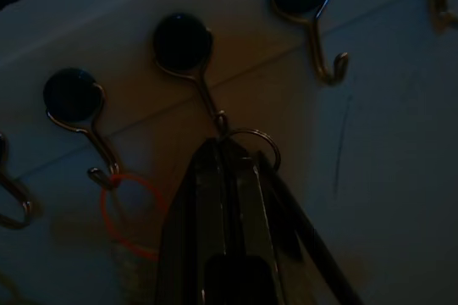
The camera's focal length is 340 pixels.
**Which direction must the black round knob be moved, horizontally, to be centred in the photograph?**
right

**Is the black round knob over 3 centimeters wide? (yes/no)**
no

